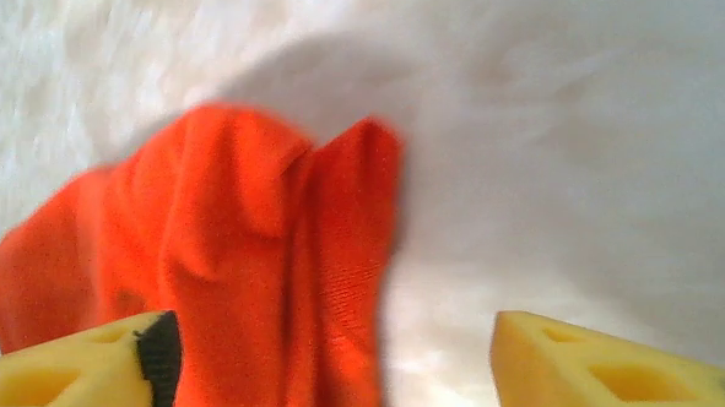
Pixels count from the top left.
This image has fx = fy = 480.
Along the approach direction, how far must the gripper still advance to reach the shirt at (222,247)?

1.6 inches

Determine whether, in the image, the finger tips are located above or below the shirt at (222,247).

below

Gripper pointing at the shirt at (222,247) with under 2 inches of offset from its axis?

yes

